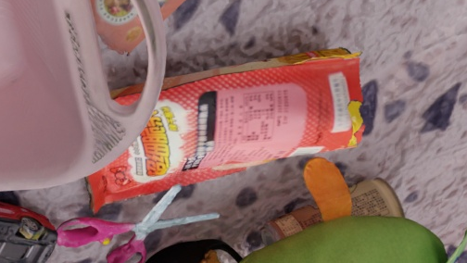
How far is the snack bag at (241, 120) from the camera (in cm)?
62.8
